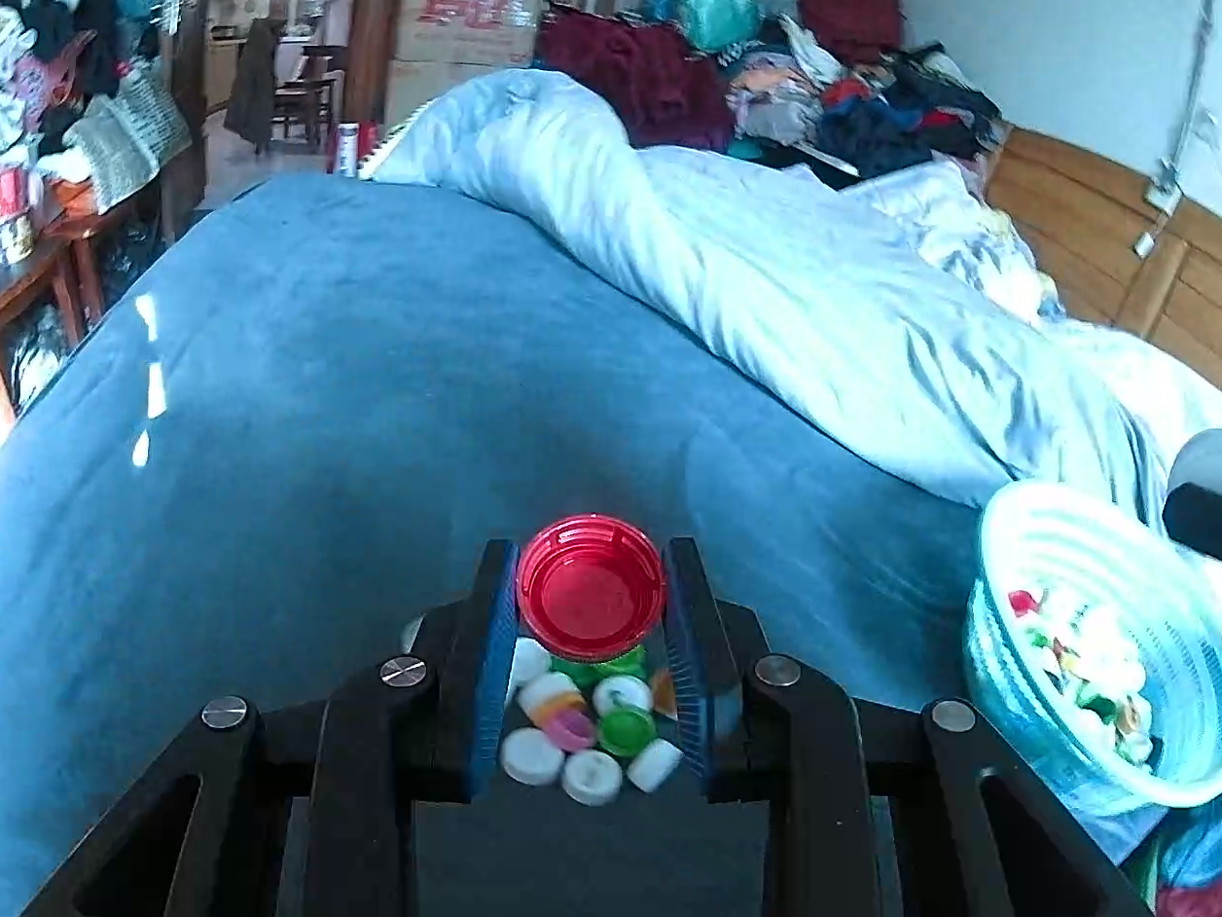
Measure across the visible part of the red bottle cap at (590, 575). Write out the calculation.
Actual size ≈ 2.9 cm
Edge pixels: (590, 514), (590, 662)
Size in the image = 662 - 514 = 148 px
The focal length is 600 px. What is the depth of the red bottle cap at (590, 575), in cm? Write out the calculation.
Depth = focal length × actual size / size in the image = 600 × 2.9 / 148 = 11.8 cm
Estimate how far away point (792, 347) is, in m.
0.700
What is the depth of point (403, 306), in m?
0.699
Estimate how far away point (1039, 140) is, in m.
1.214
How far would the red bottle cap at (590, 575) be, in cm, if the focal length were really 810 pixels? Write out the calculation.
Depth = focal length × actual size / size in the image = 810 × 2.9 / 148 = 15.9 cm
